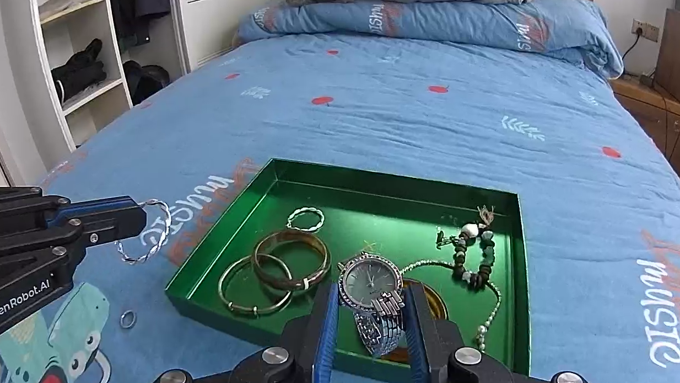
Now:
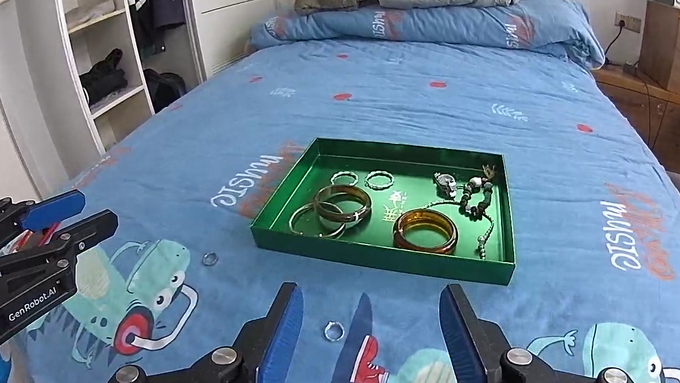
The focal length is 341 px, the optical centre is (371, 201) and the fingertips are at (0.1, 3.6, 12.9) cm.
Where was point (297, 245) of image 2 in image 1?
[222, 323]
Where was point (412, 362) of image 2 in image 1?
out of view
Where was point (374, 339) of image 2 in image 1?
out of view
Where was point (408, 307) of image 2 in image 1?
out of view
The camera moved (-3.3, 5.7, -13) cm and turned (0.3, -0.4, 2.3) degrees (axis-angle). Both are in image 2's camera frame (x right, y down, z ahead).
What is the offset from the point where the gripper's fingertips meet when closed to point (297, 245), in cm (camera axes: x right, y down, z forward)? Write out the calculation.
In image 1: (222, 323)
Lens distortion: too large to triangulate
Estimated depth ≈ 37.8 cm
Right of the camera ≈ -8.4 cm
Down from the camera ≈ 4.9 cm
Offset = (right, down, depth) − fingertips = (-8.4, 4.9, 37.8) − (0.1, 3.6, 12.9) = (-8.5, 1.3, 24.9) cm
Is that point where the fingertips would close? no
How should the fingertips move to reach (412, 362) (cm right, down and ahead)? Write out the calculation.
In image 1: out of view, so can't triangulate
Estimated depth ≈ 28.0 cm
Right of the camera ≈ 3.7 cm
Down from the camera ≈ 14.5 cm
Offset = (right, down, depth) − fingertips = (3.7, 14.5, 28.0) − (0.1, 3.6, 12.9) = (3.6, 10.9, 15.1) cm
Is that point where the fingertips would close? no
